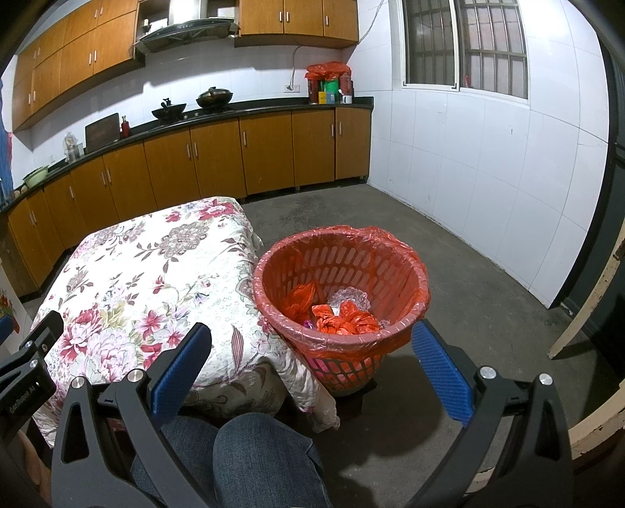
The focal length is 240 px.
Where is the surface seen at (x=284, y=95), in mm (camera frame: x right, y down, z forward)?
(-276, -1569, 2015)

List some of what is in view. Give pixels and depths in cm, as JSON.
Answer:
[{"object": "red slatted trash basket", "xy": [406, 281], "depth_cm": 41.0}, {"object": "floral cloth", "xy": [129, 281], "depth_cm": 36.3}]

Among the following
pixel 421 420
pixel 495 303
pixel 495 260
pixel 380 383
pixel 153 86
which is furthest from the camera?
pixel 153 86

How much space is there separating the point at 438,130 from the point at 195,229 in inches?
61.48

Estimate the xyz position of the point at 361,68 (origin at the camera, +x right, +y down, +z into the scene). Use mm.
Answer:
(468, -1761, 1763)

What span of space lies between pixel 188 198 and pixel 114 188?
0.667m

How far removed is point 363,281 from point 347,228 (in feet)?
0.394

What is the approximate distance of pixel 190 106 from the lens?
172.3 centimetres

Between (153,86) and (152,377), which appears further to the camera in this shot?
(153,86)

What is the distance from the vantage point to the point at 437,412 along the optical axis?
0.554 m

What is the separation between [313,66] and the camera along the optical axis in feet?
6.116

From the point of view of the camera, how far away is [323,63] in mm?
1938

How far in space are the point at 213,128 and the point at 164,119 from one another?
0.506 metres

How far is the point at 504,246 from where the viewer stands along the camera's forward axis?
1.057 m

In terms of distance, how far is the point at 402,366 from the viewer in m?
0.714

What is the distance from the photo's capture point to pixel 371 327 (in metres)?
0.421

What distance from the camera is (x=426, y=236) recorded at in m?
1.429

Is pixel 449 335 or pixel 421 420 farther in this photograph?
pixel 449 335
